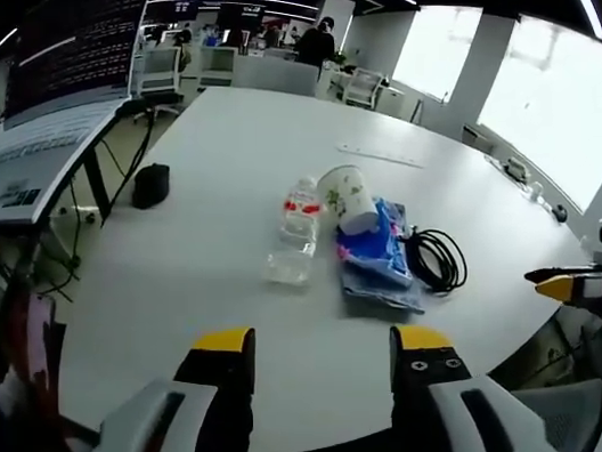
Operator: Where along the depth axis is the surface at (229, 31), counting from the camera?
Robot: 2.166 meters
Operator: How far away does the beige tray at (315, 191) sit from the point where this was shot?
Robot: I don't see any beige tray in this image.
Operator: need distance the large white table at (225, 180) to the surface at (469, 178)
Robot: 0.841 meters
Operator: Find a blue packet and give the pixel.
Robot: (375, 255)
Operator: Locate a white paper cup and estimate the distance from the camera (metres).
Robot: (350, 198), 0.301 meters
